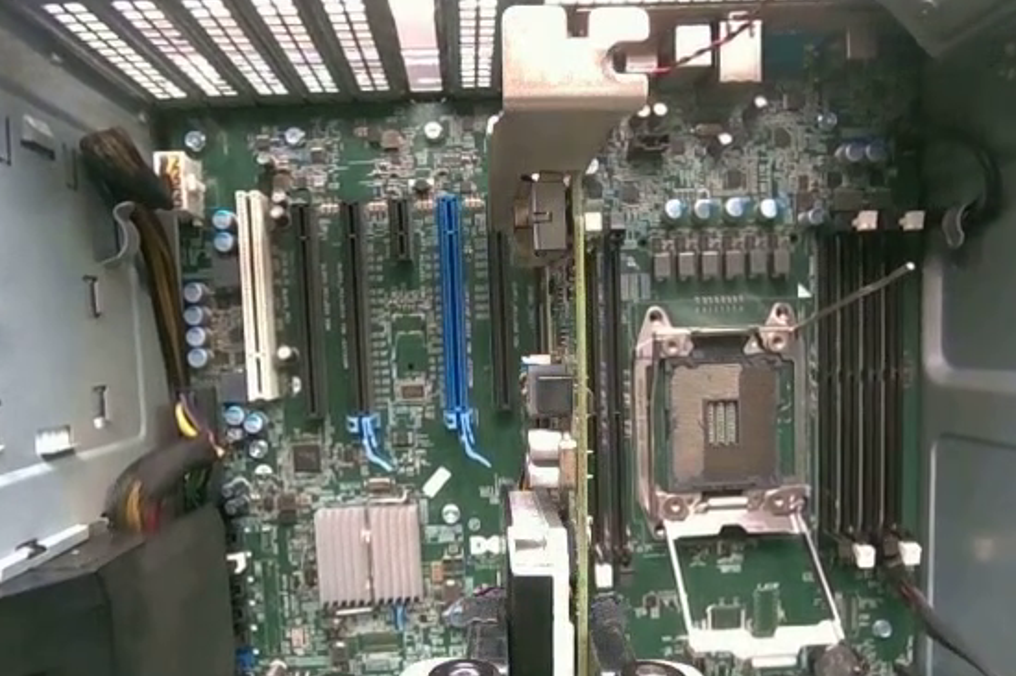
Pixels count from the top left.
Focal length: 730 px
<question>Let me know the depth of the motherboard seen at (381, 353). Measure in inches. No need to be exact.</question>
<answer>12 inches</answer>
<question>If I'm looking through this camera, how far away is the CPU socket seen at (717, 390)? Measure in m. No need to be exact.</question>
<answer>0.32 metres</answer>
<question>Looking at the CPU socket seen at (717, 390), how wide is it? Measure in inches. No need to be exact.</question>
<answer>3 inches</answer>
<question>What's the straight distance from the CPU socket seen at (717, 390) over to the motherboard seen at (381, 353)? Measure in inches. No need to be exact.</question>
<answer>6 inches</answer>
